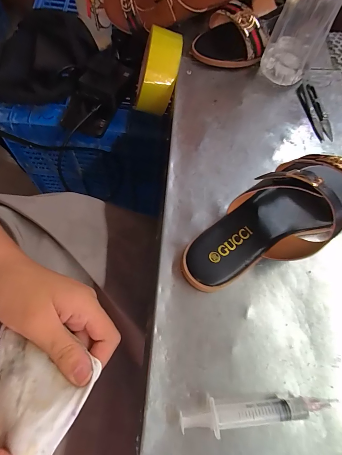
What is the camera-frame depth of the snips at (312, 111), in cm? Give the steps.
Edges: (303, 81), (331, 141)
Actual size parallel to the image plane ≈ 9.1 cm
Size in the image = √((331 - 303)² + (141 - 81)²) = 66 px
Focal length ≈ 260 px
Depth = focal length · actual size / size in the image = 260 · 9.1 / 66 = 35.8 cm
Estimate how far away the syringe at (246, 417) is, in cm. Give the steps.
Edges: (181, 410), (323, 408)
Actual size parallel to the image plane ≈ 11.9 cm
Size in the image = √((323 - 181)² + (410 - 408)²) = 142 px
Depth = focal length · actual size / size in the image = 260 · 11.9 / 142 = 21.8 cm
